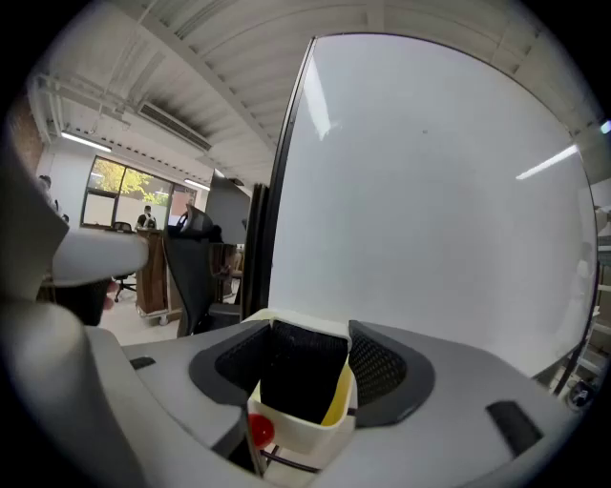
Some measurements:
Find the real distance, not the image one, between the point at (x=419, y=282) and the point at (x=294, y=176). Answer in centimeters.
Just about 19.8 cm.
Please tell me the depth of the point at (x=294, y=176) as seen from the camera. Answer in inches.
About 7.1 in from the camera.
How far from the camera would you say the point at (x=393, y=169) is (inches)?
It's 5.7 in away.
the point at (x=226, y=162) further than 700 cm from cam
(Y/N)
N
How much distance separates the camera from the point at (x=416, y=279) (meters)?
It's 0.132 m away.
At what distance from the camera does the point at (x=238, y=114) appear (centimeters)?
That's 168.6 cm.
